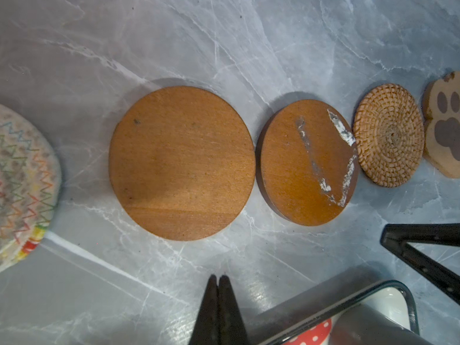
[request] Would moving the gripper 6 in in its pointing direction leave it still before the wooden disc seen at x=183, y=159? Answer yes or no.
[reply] no
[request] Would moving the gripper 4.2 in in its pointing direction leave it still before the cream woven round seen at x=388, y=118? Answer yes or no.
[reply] yes
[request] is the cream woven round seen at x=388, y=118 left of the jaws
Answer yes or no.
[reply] no
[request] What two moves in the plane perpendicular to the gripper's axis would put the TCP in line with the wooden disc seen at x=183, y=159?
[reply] left: 0.025 m / up: 0.030 m
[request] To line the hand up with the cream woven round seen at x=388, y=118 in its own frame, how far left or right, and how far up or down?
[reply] right: 0.191 m / up: 0.040 m
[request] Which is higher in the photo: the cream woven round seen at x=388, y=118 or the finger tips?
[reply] the cream woven round seen at x=388, y=118
